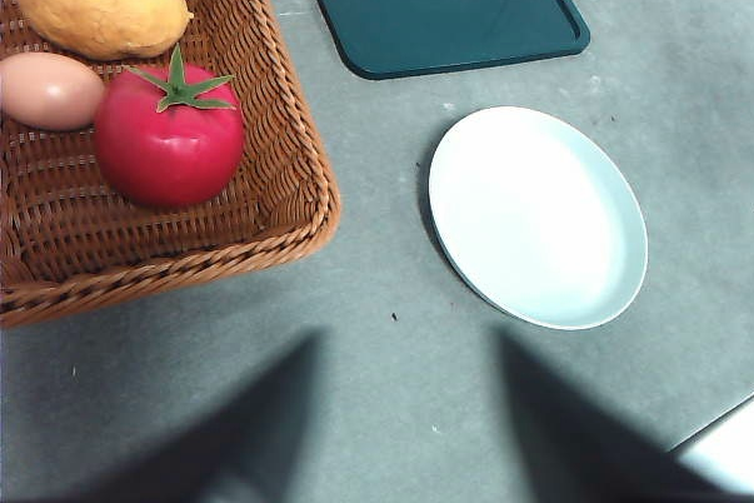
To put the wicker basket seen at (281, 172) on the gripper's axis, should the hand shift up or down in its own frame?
It's down.
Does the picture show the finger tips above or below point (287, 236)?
In the picture, the finger tips are below point (287, 236).
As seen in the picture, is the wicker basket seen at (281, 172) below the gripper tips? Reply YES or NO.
NO.
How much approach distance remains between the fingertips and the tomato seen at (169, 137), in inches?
About 6.9 in along the axis.
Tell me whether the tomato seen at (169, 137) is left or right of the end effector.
left
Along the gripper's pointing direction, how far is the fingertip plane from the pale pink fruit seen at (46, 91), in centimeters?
Approx. 20.9 cm.
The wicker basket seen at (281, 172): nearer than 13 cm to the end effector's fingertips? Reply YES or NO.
NO
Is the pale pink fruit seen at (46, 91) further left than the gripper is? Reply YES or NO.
YES
